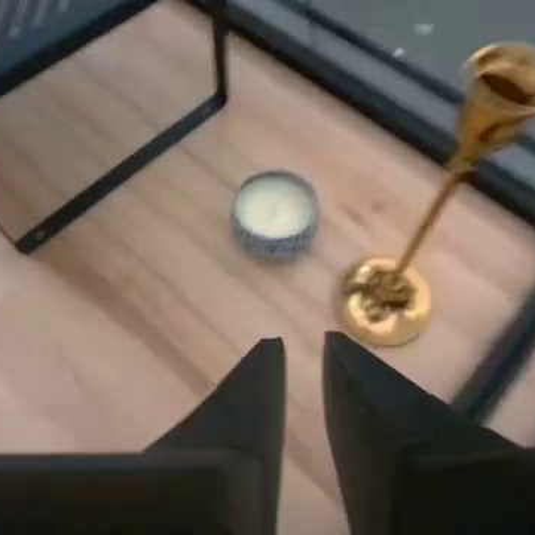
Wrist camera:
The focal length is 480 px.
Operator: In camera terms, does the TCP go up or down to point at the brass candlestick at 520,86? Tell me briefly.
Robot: Up in the wrist-cam view.
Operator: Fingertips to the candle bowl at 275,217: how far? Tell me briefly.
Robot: Approximately 23.4cm.
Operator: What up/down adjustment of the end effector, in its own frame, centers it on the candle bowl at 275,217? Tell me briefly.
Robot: The gripper should go 2.8cm down.
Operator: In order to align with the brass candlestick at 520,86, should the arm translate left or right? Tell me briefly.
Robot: For the brass candlestick at 520,86, it's right.
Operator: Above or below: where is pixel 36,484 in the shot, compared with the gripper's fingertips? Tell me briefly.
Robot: In the shot, pixel 36,484 is below the gripper's fingertips.
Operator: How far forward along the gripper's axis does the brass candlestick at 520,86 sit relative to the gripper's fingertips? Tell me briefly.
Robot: Estimated 8.7cm.
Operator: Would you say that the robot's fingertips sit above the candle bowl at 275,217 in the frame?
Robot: No.
